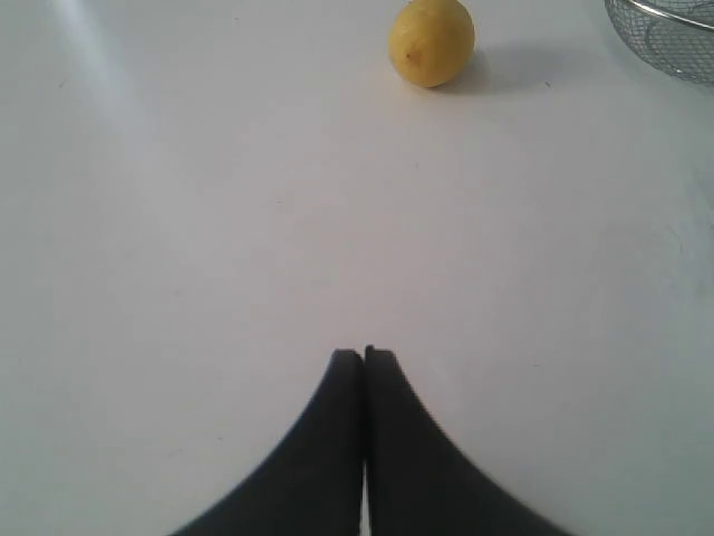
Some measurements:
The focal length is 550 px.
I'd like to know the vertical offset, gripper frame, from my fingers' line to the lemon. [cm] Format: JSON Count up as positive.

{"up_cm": 6.9}

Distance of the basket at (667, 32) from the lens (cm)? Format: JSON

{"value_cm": 35.1}

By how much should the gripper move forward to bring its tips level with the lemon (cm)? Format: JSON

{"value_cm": 27.0}

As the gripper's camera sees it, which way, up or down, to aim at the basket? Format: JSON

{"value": "up"}

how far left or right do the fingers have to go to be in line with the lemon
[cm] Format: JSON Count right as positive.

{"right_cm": 4.7}

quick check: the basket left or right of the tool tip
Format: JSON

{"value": "right"}

